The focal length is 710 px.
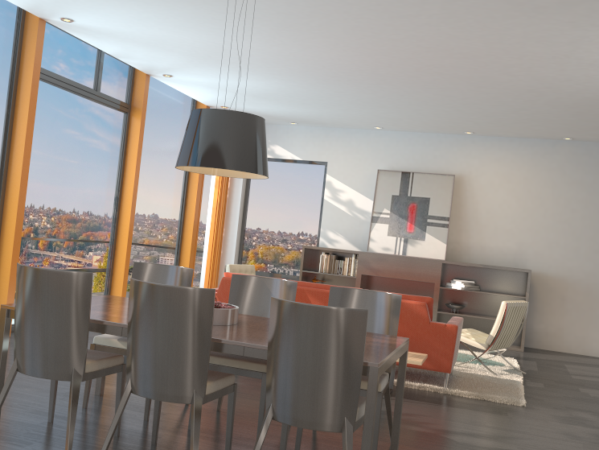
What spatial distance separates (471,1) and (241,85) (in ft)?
14.3

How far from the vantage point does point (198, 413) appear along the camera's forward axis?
351 cm

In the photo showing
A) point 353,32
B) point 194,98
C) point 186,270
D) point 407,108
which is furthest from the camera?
point 194,98

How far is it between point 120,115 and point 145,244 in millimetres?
1908

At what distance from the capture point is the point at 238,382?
5994 millimetres

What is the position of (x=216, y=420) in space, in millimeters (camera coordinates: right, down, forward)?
(-551, 1297, 4724)

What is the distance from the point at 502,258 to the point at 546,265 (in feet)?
2.05

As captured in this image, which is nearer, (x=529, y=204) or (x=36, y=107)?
(x=36, y=107)

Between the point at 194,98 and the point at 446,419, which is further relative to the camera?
the point at 194,98

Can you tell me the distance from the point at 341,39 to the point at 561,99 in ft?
9.99

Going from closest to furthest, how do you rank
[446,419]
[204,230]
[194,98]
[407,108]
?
[446,419] → [407,108] → [194,98] → [204,230]

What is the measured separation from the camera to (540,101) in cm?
840

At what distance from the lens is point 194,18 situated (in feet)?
21.1

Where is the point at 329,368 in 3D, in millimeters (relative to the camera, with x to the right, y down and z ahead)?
(135, 653, 3265)

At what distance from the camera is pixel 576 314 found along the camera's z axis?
10704mm

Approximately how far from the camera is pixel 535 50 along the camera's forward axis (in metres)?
6.43

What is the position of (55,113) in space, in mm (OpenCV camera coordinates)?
(-2637, -1210, 7614)

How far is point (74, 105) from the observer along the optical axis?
26.0 feet

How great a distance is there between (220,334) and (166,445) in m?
0.83

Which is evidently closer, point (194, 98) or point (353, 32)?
point (353, 32)

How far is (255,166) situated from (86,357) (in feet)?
4.61

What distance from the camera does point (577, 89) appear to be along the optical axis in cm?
770

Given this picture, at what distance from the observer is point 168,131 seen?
1019 cm
